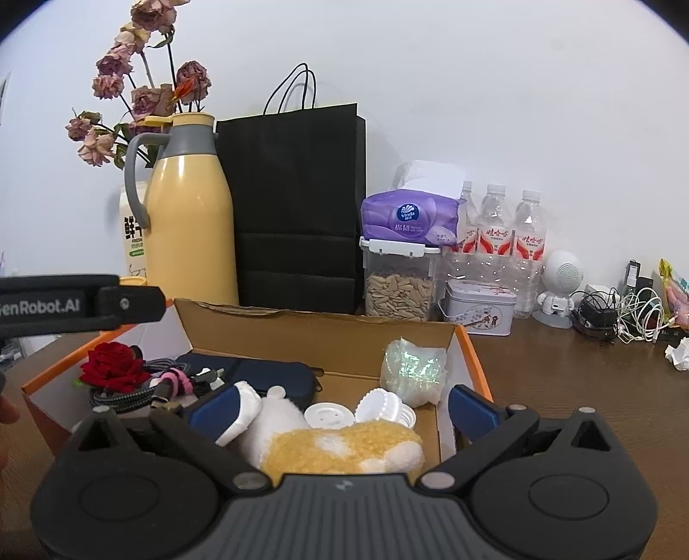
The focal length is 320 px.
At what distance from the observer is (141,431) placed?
7.3cm

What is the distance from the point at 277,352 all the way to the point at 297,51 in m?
0.557

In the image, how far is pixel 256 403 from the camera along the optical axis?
0.198 metres

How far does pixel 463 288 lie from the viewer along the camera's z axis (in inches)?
17.82

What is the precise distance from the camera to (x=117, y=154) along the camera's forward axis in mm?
416

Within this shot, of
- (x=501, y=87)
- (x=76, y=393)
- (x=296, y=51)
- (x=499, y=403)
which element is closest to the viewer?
(x=76, y=393)

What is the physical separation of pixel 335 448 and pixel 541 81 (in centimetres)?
66.4

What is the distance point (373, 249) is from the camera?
433 mm

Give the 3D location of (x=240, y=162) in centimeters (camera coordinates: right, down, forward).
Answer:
(-17.1, -24.3, 46.5)

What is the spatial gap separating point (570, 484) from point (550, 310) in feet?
1.823

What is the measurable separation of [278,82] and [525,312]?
2.066 feet

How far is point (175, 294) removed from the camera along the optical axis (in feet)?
1.264

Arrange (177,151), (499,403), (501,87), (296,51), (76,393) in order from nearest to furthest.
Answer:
(76,393), (499,403), (177,151), (501,87), (296,51)

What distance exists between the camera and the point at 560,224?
48.2 centimetres

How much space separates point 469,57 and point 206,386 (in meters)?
0.639

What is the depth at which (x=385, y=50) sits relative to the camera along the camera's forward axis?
436mm

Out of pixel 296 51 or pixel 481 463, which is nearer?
pixel 481 463

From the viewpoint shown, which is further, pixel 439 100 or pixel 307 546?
pixel 439 100

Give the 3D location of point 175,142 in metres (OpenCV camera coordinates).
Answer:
(-0.225, -0.223, 0.339)

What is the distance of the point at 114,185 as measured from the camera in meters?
0.633

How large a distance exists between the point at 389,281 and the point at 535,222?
280mm

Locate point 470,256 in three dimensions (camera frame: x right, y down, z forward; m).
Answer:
(0.207, -0.091, 0.499)

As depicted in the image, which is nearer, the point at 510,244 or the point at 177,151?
the point at 177,151
